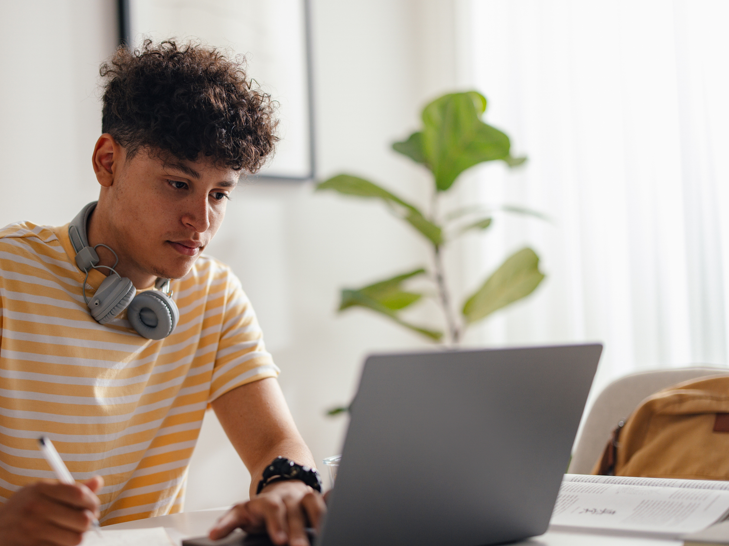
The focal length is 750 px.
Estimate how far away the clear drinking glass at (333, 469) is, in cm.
79.8
